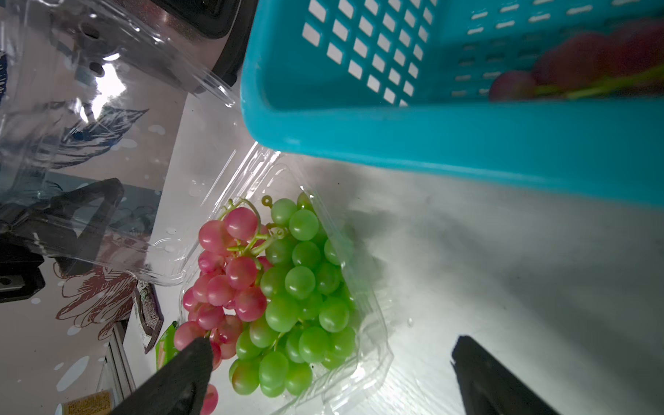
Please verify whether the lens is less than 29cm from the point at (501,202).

yep

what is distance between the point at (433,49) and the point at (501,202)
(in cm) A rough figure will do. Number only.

10

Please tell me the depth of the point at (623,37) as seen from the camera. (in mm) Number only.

87

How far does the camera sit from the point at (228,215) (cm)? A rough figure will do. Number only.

16

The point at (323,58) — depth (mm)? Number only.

113

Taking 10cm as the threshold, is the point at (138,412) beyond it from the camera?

nope

